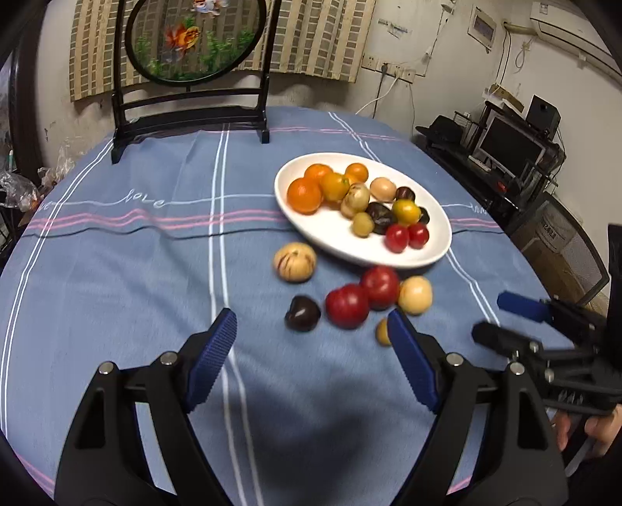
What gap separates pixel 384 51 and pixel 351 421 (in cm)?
140.9

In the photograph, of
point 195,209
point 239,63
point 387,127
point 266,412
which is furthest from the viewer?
point 387,127

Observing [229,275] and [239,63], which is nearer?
[229,275]

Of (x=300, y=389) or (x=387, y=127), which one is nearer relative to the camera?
(x=300, y=389)

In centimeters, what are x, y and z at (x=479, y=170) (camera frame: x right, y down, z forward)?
(81.5, -37.1, 90.1)

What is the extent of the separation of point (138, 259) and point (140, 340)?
0.089 m

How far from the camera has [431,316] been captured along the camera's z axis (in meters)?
0.228

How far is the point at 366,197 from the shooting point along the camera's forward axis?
28.8 centimetres

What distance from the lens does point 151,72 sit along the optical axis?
1.003 feet

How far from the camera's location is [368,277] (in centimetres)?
22.0

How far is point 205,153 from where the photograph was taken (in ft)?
1.260

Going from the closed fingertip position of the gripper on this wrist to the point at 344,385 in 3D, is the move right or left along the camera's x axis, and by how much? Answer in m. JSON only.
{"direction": "right", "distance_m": 0.027}

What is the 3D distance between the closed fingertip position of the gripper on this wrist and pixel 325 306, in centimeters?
9.4

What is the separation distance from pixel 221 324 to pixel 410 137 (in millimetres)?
1538

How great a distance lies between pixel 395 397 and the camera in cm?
16.3

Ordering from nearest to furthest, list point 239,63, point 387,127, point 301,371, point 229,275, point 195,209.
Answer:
point 301,371 → point 229,275 → point 195,209 → point 239,63 → point 387,127

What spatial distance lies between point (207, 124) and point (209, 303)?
435 millimetres

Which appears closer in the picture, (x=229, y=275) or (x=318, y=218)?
(x=229, y=275)

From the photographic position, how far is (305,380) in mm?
166

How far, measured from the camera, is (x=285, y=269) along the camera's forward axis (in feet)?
0.719

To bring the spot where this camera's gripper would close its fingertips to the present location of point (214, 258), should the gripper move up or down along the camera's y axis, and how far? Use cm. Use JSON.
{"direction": "up", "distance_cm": 2.3}

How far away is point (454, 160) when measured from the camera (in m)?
1.048

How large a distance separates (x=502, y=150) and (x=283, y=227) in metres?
1.529

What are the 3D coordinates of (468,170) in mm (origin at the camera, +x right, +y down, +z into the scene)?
(798, -388, 976)

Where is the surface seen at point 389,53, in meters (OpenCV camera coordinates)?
(0.413, -1.012, 0.893)

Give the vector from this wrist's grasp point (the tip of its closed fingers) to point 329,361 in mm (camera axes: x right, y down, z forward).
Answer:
(16, 60, 51)

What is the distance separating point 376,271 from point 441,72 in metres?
1.487
